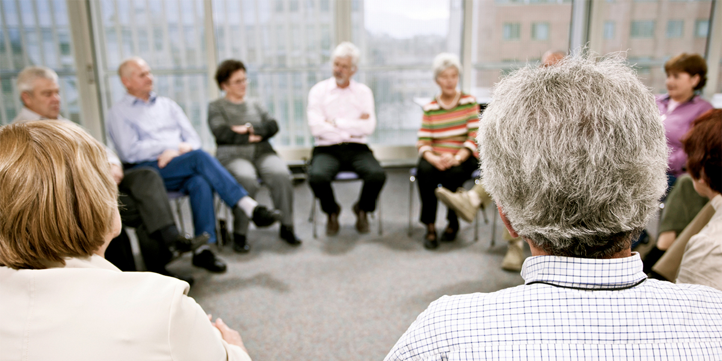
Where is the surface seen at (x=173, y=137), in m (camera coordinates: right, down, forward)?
(-1.31, -0.30, 3.17)

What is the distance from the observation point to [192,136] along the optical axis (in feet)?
10.8

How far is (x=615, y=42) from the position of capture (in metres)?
4.71

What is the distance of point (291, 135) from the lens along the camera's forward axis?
4.80 meters

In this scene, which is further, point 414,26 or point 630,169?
point 414,26

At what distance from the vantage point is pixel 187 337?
83 centimetres

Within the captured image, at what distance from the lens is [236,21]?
447cm

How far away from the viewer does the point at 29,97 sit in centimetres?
261

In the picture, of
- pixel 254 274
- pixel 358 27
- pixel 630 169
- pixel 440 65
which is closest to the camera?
pixel 630 169

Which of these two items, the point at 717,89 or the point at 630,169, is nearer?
the point at 630,169

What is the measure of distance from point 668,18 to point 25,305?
18.6ft

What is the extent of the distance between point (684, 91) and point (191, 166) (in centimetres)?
327

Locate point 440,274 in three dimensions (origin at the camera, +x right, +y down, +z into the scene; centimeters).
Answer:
(47, 55, 268)

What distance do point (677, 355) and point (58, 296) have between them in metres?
0.94

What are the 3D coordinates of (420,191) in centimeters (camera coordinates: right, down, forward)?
(42, 7, 323)

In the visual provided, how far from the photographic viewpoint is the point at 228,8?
14.5 feet

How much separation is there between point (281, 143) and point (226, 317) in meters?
2.81

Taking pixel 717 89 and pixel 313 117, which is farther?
pixel 717 89

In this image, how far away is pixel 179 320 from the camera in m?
0.81

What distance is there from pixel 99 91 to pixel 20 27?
84cm

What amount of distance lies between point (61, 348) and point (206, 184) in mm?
2195

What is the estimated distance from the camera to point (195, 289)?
2527 millimetres

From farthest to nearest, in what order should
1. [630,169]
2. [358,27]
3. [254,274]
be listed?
[358,27] → [254,274] → [630,169]
